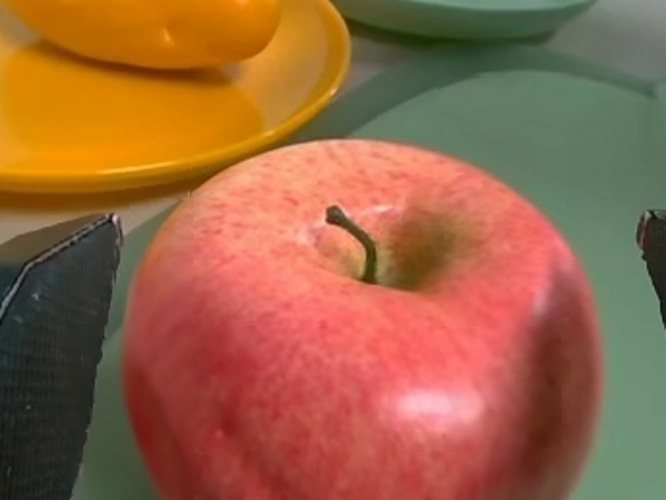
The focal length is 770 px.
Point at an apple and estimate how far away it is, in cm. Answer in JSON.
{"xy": [363, 347], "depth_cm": 10.0}
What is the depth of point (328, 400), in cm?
9.7
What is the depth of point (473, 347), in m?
0.102
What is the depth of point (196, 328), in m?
0.104
